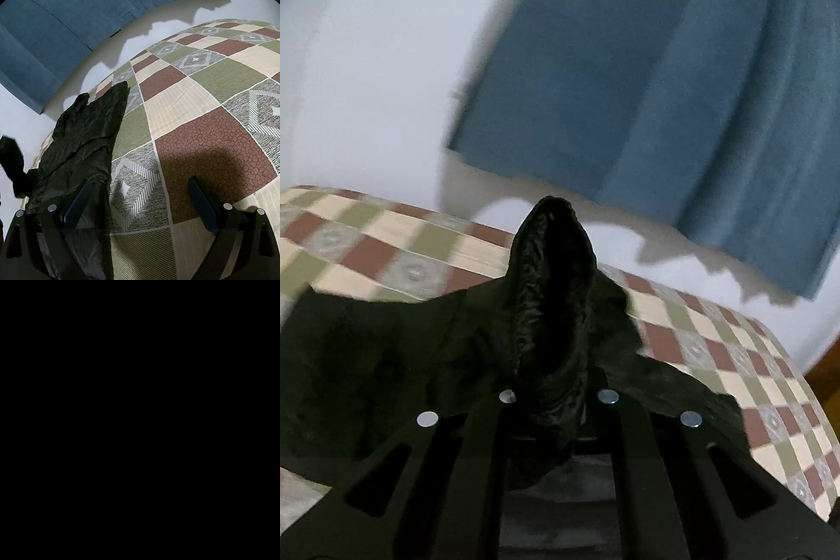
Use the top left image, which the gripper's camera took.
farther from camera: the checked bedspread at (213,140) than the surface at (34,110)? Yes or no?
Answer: No
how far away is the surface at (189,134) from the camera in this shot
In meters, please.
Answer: 0.147
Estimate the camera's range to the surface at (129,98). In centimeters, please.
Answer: 30.9
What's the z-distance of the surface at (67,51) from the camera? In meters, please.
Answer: 0.516
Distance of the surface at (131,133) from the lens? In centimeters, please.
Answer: 21.9
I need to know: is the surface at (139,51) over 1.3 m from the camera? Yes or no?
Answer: No
